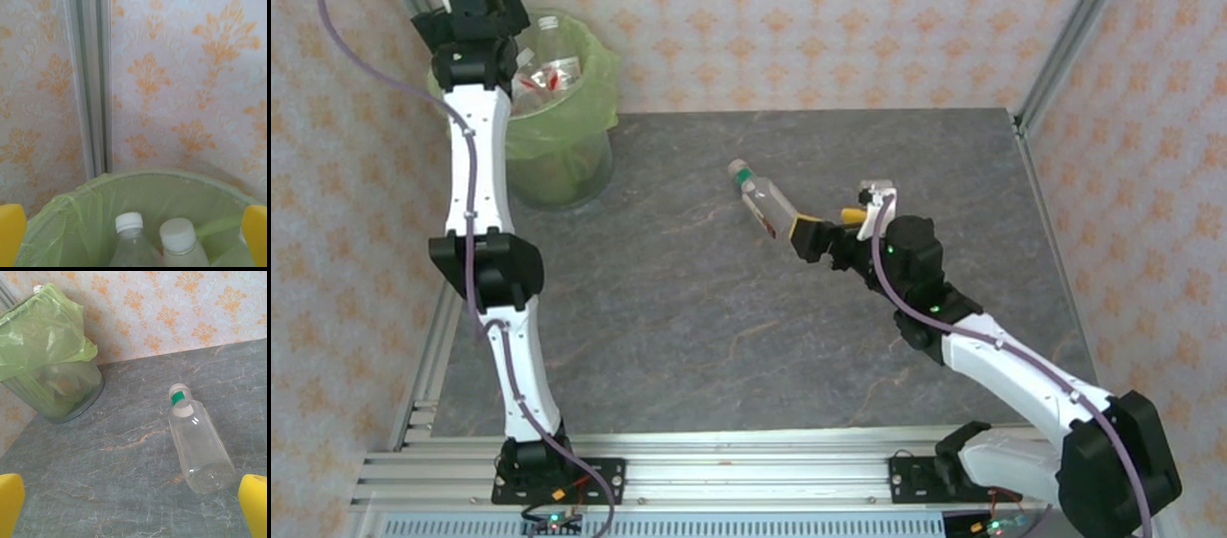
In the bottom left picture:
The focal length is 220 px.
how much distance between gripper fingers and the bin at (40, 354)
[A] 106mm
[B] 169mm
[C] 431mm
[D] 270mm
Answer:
C
